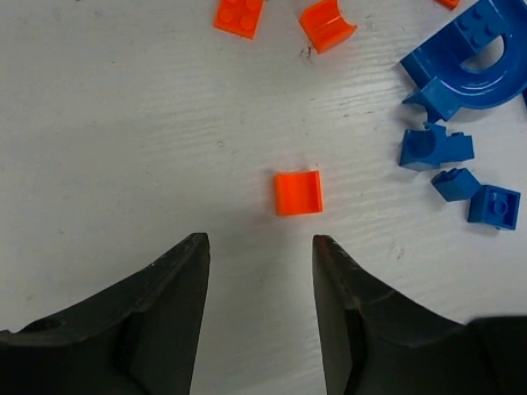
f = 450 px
- Any idea how far the small orange tile at (297, 188) is from the small orange square at (239, 9)?
- 2.8 inches
- how wide would u say the small orange tile at (297, 188) is
- 0.6 inches
- what depth is the small orange square at (239, 9) at
- 6.7 inches
